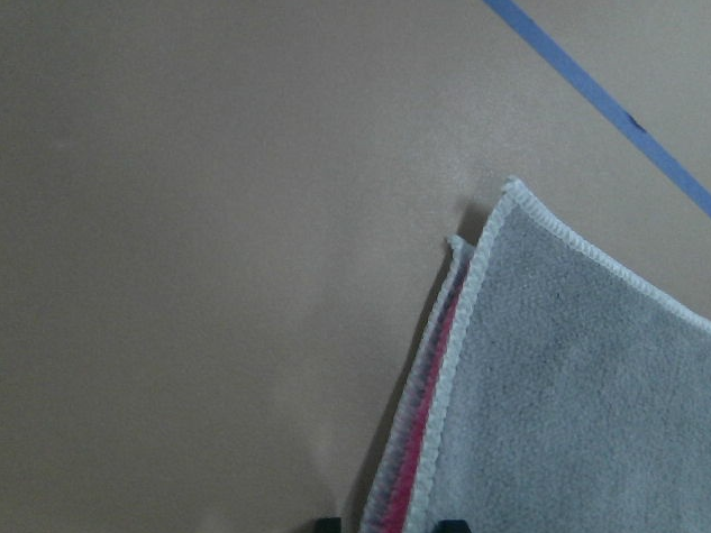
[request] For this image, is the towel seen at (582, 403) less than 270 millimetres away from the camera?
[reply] Yes.
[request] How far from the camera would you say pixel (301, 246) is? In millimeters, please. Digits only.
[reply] 159
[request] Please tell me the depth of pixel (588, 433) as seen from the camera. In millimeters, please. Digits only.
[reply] 188
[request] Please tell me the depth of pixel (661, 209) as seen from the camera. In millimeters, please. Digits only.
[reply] 224
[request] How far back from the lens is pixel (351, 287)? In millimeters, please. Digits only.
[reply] 164
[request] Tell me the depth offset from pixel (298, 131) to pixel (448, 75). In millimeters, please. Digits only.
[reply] 24
